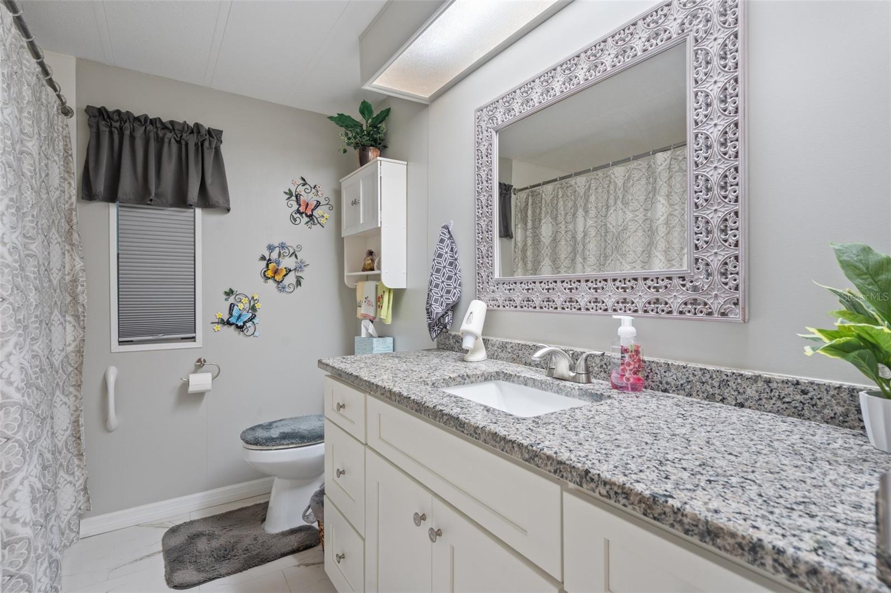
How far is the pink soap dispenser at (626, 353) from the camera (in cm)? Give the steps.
Edges: (627, 315), (626, 391)
Actual size ≈ 19.1 cm
Apparent size = √((627 − 626)² + (391 − 315)²) = 76 px
Focal length ≈ 440 px
Depth = focal length × actual size / apparent size = 440 × 19.1 / 76 = 110.6 cm
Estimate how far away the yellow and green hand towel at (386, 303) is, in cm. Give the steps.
Edges: (385, 285), (385, 324)
Actual size ≈ 20.3 cm
Apparent size = 324 − 285 = 39 px
Depth = focal length × actual size / apparent size = 440 × 20.3 / 39 = 229.0 cm
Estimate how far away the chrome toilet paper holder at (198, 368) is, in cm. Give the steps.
Edges: (179, 378), (220, 374)
Actual size ≈ 22.8 cm
Apparent size = √((220 − 179)² + (378 − 374)²) = 41 px
Depth = focal length × actual size / apparent size = 440 × 22.8 / 41 = 244.7 cm
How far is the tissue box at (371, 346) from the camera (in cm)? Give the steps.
Edges: (354, 345), (394, 345)
Actual size ≈ 21.5 cm
Apparent size = 394 − 354 = 40 px
Depth = focal length × actual size / apparent size = 440 × 21.5 / 40 = 236.5 cm
